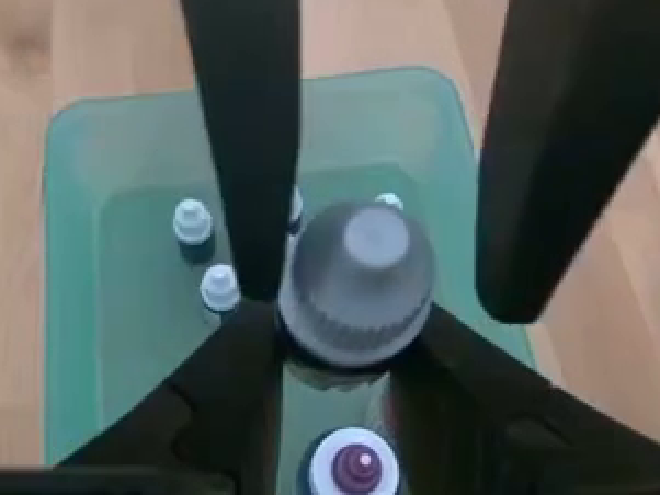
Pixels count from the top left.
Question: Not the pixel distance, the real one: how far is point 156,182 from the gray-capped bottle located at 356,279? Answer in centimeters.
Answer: About 31cm

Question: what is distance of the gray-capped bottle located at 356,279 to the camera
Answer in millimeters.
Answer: About 76mm

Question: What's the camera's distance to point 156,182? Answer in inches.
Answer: About 15in

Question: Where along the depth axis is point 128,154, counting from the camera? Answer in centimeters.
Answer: About 34cm

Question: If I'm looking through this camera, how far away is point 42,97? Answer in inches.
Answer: About 15in

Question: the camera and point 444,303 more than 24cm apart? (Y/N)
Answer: Y

